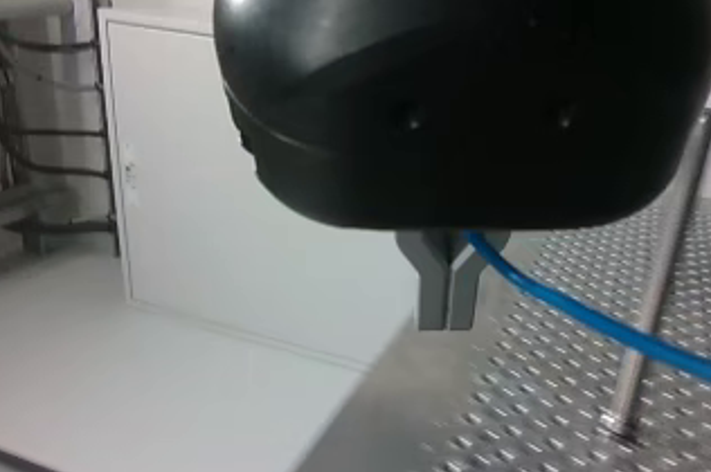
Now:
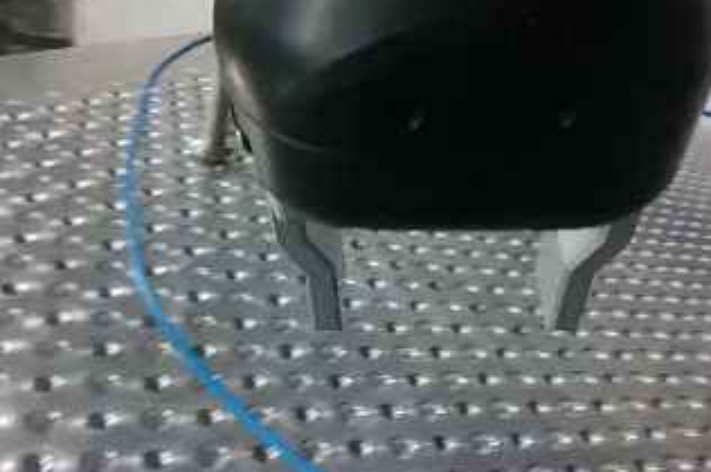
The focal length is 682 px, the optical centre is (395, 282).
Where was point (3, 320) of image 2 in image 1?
out of view
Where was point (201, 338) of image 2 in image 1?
out of view
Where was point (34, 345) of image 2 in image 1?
out of view
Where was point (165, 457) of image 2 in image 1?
out of view
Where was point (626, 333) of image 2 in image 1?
out of view
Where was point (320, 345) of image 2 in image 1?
out of view
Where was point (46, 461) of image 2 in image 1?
out of view
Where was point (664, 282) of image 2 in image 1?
out of view
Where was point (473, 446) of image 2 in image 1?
out of view
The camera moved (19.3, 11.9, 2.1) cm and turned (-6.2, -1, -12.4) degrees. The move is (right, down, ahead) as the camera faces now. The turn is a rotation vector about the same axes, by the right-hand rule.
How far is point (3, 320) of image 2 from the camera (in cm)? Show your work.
In image 1: out of view, so can't triangulate
Depth ≈ 20.4 cm
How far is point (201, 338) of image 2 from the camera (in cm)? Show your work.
In image 1: out of view, so can't triangulate
Depth ≈ 22.2 cm
